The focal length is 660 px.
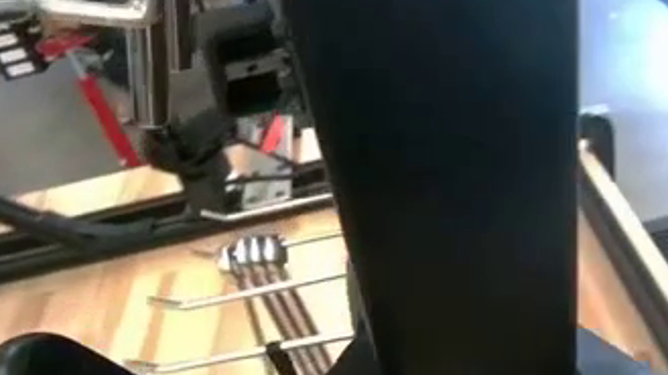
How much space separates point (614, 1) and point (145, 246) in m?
2.71

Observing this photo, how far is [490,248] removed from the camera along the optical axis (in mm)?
63

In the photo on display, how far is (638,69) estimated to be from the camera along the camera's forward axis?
7.614 feet

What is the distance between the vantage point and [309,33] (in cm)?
5.5

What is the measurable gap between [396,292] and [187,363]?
0.53m

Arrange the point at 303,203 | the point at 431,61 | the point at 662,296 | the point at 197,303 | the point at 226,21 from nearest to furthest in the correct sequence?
the point at 431,61 → the point at 226,21 → the point at 662,296 → the point at 197,303 → the point at 303,203

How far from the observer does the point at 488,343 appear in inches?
2.65

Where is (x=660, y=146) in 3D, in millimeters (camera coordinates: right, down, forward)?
(1005, -130, 1925)

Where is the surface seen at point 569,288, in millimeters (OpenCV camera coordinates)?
(24, 10, 65)

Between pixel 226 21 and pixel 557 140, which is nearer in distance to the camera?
pixel 557 140

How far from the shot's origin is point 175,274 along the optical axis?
26.64 inches

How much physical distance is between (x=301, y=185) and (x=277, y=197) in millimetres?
28

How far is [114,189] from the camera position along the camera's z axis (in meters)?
0.84

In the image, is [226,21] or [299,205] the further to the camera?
[299,205]

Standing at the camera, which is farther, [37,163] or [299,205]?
[37,163]

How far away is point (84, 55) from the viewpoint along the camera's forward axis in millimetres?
1848

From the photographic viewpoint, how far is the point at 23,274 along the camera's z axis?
0.74m

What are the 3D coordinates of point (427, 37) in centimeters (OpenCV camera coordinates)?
(0.8, -1.2, 5.5)

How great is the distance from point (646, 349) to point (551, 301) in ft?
1.44

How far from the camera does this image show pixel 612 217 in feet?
1.79

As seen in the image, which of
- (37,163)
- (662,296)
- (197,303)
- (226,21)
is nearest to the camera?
(226,21)

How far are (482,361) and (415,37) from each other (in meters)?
0.04
